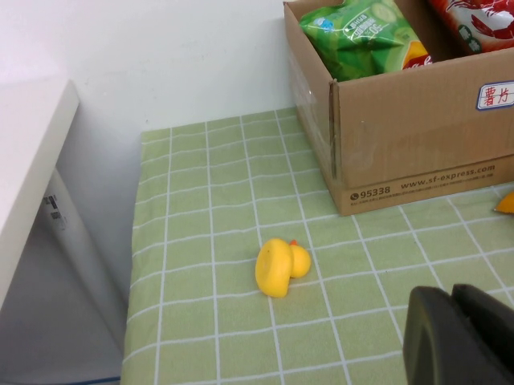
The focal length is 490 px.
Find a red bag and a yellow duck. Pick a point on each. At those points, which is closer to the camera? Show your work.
Red bag: at (480, 23), depth ≈ 52.3 cm
Yellow duck: at (283, 261), depth ≈ 43.2 cm
Comparison: 43.2 < 52.3
Answer: yellow duck
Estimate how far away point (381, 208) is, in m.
0.512
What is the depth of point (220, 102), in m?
0.676
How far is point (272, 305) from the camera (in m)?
0.432
